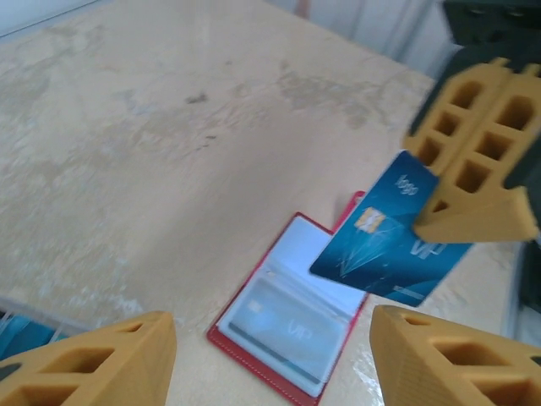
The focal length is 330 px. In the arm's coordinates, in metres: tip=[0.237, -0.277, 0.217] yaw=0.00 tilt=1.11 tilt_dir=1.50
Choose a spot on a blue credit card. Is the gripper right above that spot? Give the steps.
Blue credit card: pixel (382, 246)
Where the gripper would land: (231, 400)
Offset right in the image ≈ 0.045 m
Offset up in the image ≈ 0.034 m
Image right, in the arm's axes = (cos(yaw), sin(yaw)) = (cos(0.00), sin(0.00)) = (1.000, 0.000)
Image up, in the arm's axes = (-sin(yaw), cos(yaw)) = (0.000, 1.000)
Move = offset right × image right + offset up × image up = 0.045 × (1.000, 0.000) + 0.034 × (0.000, 1.000) = (0.045, 0.034) m
Target = tip + move = (0.237, -0.277) + (0.045, 0.034) = (0.282, -0.243) m
Distance to move = √(0.045² + 0.034²) = 0.056 m
Lined up (within 0.02 m)? 0.056 ≥ 0.02, so no
